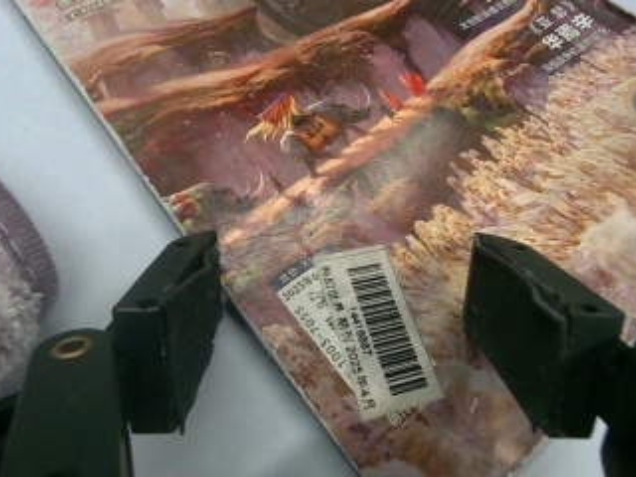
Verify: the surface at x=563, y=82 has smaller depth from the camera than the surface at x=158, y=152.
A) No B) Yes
A) No
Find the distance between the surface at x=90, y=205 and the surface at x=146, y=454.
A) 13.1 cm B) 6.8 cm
B) 6.8 cm
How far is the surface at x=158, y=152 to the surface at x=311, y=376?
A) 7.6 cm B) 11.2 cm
A) 7.6 cm
